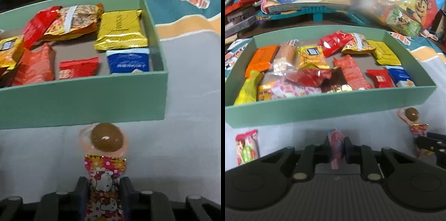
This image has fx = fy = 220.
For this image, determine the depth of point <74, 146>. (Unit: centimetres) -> 20.4
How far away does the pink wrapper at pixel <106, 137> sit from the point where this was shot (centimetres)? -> 19.3
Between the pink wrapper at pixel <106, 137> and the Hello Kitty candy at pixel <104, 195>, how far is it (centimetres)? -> 6.5
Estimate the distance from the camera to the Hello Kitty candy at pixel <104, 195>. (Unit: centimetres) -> 13.6
